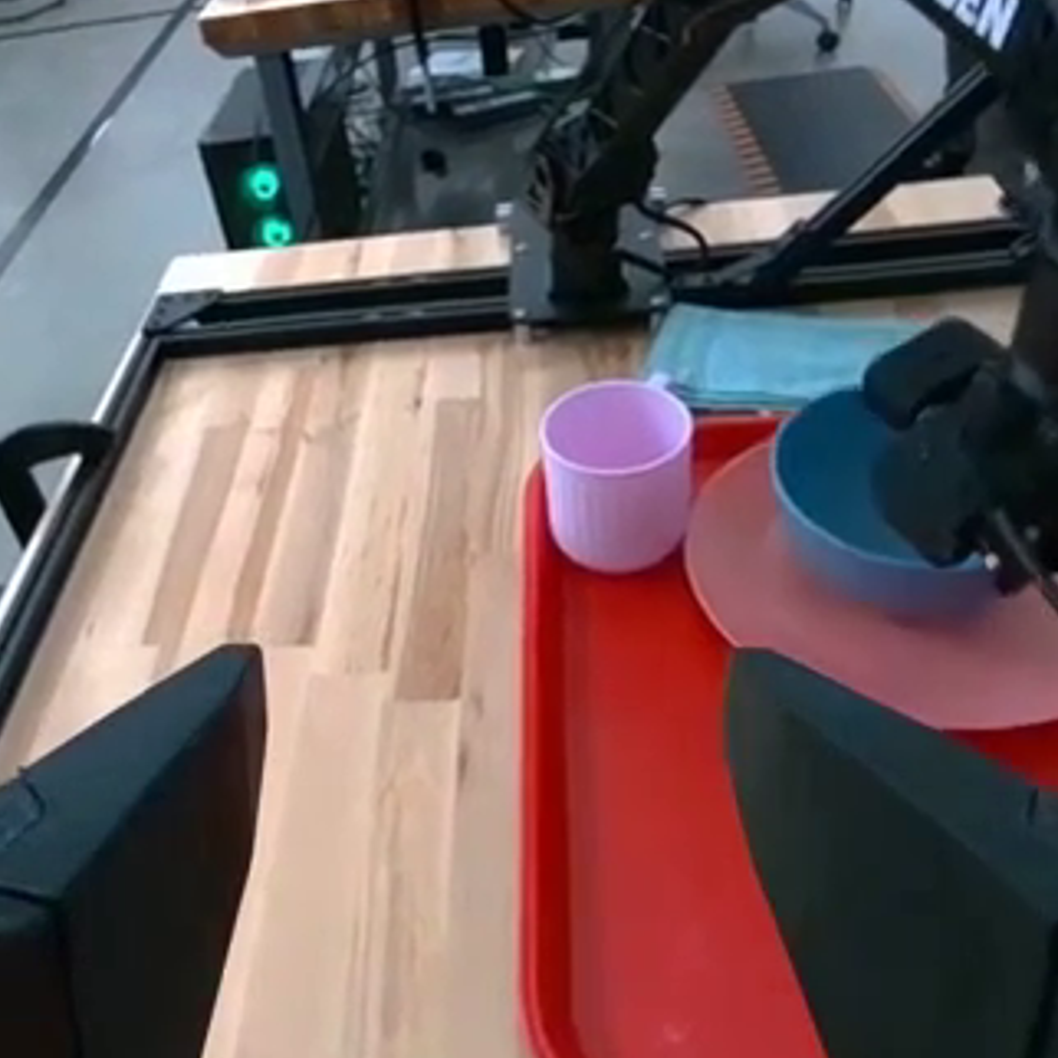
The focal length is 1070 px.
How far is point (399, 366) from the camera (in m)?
0.867
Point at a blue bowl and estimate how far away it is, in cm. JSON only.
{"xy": [849, 547], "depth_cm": 56.9}
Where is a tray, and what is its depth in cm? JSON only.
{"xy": [665, 1020], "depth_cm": 45.8}
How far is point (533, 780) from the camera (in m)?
0.539
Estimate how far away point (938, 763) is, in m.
0.078
